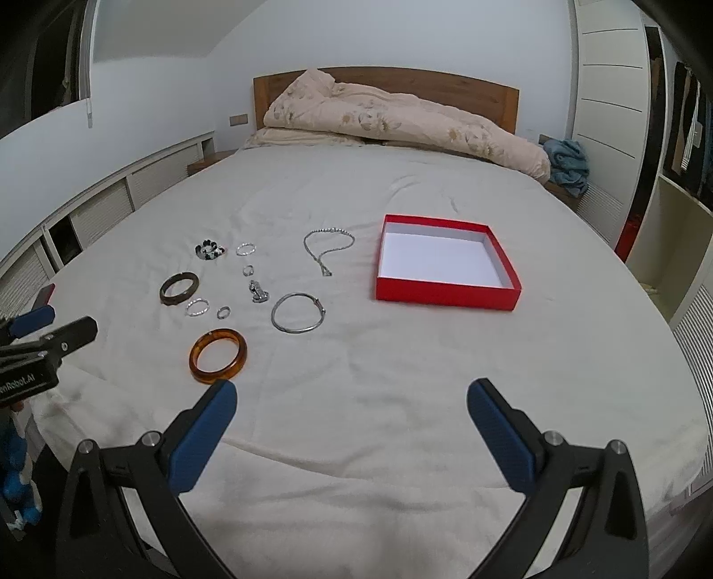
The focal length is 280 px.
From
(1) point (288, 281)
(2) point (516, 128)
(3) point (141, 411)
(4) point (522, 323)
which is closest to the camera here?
(3) point (141, 411)

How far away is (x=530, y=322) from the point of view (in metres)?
0.327

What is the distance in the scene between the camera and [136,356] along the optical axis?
0.278 meters

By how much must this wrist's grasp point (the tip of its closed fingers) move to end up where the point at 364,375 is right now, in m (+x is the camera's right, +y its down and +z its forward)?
(0.011, 0.043, 0.149)

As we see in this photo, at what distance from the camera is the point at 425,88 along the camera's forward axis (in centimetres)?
133.0

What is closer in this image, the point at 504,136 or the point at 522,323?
the point at 522,323

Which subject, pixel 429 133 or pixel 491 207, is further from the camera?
pixel 429 133

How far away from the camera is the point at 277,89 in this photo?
1.459 meters

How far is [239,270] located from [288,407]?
263 millimetres

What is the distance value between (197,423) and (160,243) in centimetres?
62.1

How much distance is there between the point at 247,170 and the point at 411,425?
1.084 metres

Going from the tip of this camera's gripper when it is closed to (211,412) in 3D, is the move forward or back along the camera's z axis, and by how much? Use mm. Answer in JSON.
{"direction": "back", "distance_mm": 46}

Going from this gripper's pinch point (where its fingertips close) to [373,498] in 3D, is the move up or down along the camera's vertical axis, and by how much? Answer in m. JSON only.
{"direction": "down", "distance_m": 0.127}

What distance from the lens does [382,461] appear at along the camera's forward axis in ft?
0.684

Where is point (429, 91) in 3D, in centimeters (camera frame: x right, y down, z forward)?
(49.5, -134.4, 133.6)

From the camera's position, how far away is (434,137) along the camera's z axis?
117.1 centimetres

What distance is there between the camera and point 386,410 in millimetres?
247

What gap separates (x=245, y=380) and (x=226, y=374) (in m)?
0.024

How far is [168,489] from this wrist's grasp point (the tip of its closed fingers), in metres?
0.098

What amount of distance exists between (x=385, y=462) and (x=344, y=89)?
1.872m

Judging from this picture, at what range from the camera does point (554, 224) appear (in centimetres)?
62.3

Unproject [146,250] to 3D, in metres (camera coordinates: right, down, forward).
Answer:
(-0.481, -0.115, 0.499)

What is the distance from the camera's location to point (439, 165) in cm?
101.9

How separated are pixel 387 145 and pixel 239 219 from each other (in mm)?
1070

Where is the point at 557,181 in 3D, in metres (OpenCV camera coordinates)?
(1.284, -0.745, 1.244)

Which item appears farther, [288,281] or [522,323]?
[288,281]

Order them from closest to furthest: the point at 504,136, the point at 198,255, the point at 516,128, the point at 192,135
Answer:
1. the point at 198,255
2. the point at 504,136
3. the point at 516,128
4. the point at 192,135
